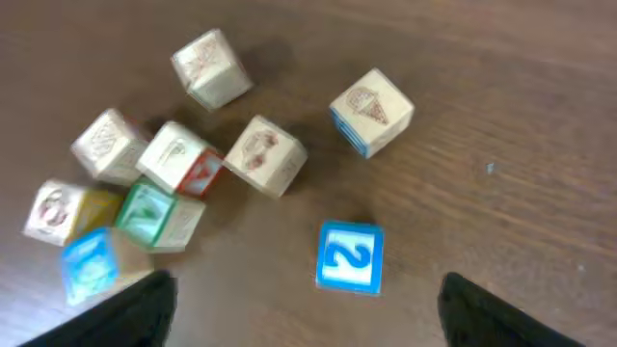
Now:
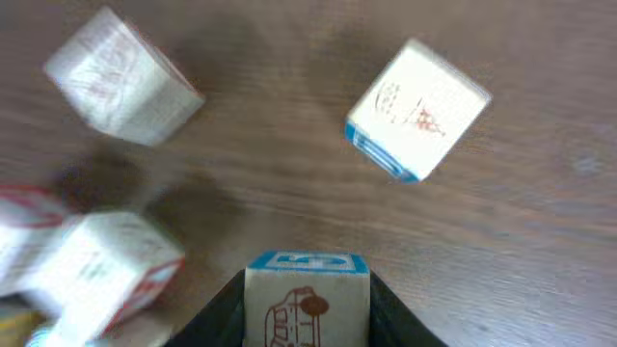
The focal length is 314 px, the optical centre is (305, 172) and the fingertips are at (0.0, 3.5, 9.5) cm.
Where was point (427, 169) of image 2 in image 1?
[374, 142]
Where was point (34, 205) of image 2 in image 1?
[141, 129]
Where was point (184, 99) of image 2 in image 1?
[239, 81]
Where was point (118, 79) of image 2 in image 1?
[205, 61]
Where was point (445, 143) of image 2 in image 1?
[385, 127]
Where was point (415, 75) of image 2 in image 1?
[373, 85]
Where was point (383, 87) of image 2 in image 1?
[353, 90]
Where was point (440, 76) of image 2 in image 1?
[386, 88]
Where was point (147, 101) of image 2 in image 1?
[217, 75]
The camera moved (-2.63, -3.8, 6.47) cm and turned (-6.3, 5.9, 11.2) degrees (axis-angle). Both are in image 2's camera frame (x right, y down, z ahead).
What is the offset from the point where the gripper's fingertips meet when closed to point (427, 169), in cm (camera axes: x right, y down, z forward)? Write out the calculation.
Match in image 1: (374, 142)
Lens distortion: small
With the camera's turn undone = (374, 142) rotated by (6.3, -5.9, -11.2) degrees = (331, 98)
Shift in x = 331 - 427 = -96 px
Pixels from centre = 331 - 305 = 26 px
Depth = (focal length × move right - pixels from centre × move ahead) / shift = (314 × (-2.63) - 26 × 6.47) / (-96) = (-825.82 - 168.22) / (-96) = -994.04 / (-96) = 10.4 cm
Right of the camera = (x - centre x) × depth / focal length = (427 - 305) × 10.4 / 314 = 4.0 cm
Down from the camera = (y - centre y) × depth / focal length = (169 - 172) × 10.4 / 314 = -0.1 cm
Offset = (right, down, depth) - fingertips = (4.0, -0.1, 10.4) - (0.0, 3.5, 9.5) = (4.0, -3.6, 0.9) cm
Between the fingers? no
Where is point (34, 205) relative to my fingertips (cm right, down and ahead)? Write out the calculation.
Match in image 1: (141, 129)
Lens distortion: small
With the camera's turn undone = (141, 129) rotated by (6.3, -5.9, -11.2) degrees = (85, 128)
Shift in y = 128 - 205 = -77 px
Pixels from centre = 128 - 172 = -44 px
Depth = (focal length × move down - pixels from centre × move ahead) / shift = (314 × (-3.8) - (-44) × 6.47) / (-77) = (-1193.2 - (-284.68)) / (-77) = -908.52 / (-77) = 11.8 cm
Right of the camera = (x - centre x) × depth / focal length = (34 - 305) × 11.8 / 314 = -10.2 cm
Down from the camera = (y - centre y) × depth / focal length = (205 - 172) × 11.8 / 314 = 1.2 cm
Offset = (right, down, depth) - fingertips = (-10.2, 1.2, 11.8) - (0.0, 3.5, 9.5) = (-10.2, -2.3, 2.3) cm
Between the fingers? no
